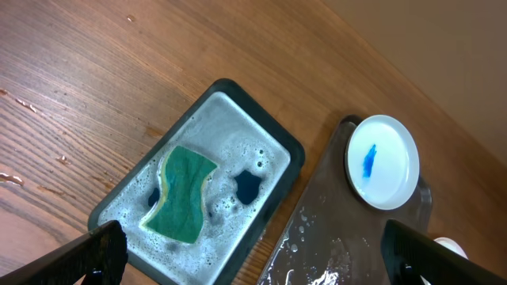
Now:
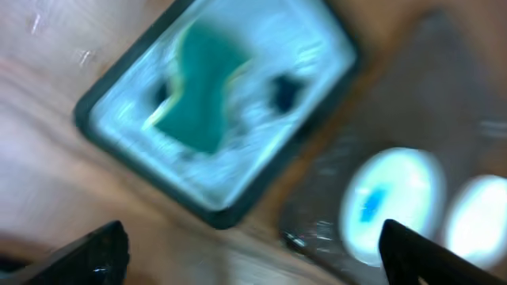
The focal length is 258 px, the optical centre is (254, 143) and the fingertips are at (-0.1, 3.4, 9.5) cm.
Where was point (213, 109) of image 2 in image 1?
[191, 206]
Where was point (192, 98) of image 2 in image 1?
[174, 200]
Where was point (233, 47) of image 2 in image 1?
[203, 160]
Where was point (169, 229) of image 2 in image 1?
out of view
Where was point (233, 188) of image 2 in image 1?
[213, 273]
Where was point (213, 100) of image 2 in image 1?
[190, 199]
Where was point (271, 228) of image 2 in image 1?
out of view
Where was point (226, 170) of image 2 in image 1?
[205, 257]
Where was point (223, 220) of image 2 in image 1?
out of view
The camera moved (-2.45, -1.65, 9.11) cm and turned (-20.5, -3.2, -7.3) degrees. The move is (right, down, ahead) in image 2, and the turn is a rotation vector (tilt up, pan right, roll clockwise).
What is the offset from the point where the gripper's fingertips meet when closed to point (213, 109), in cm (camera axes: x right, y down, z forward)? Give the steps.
Match in image 1: (191, 206)
Lens distortion: small
Corrected for the turn = (191, 206) rotated by (20.5, 3.2, 7.3) degrees = (206, 105)
Parallax in x = 206 - 213 = -7 px, too small to triangulate
Depth ≈ 27.2 cm
Right of the camera = (x - centre x) · depth / focal length = (213 - 254) · 27.2 / 258 = -4.3 cm
Down from the camera = (y - centre y) · depth / focal length = (109 - 143) · 27.2 / 258 = -3.6 cm
From the fingertips = (right, down, depth) - fingertips = (-4.3, -3.6, 27.2) - (-0.1, 3.4, 9.5) = (-4.2, -7.0, 17.7) cm
Would closing now pinch that exact spot? no
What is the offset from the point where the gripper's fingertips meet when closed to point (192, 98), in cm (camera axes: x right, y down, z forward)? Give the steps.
Match in image 1: (174, 200)
Lens distortion: small
Corrected for the turn = (174, 200) rotated by (20.5, 3.2, 7.3) degrees = (190, 97)
Parallax in x = 190 - 192 = -2 px, too small to triangulate
Depth ≈ 26.3 cm
Right of the camera = (x - centre x) · depth / focal length = (192 - 254) · 26.3 / 258 = -6.3 cm
Down from the camera = (y - centre y) · depth / focal length = (98 - 143) · 26.3 / 258 = -4.6 cm
From the fingertips = (right, down, depth) - fingertips = (-6.3, -4.6, 26.3) - (-0.1, 3.4, 9.5) = (-6.2, -8.0, 16.8) cm
Would closing now pinch that exact spot? no
